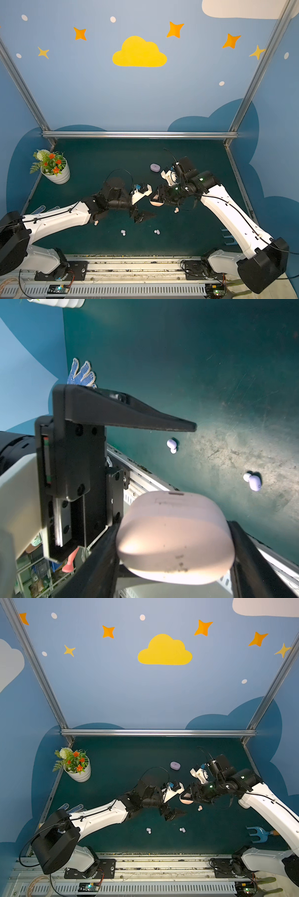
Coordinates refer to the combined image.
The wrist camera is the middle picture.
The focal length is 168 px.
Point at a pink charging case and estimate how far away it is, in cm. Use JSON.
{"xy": [175, 532], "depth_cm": 7.8}
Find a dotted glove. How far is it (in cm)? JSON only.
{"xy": [81, 374], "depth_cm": 53.5}
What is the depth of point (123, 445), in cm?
47.4
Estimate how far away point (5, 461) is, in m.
0.141
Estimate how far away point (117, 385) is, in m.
0.438
